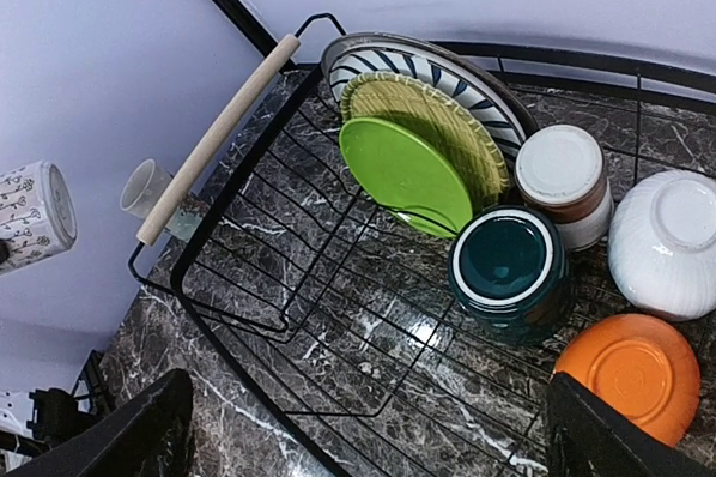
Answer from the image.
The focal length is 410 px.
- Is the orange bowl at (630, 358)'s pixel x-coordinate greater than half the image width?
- Yes
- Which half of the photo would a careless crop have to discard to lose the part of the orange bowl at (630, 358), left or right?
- Right
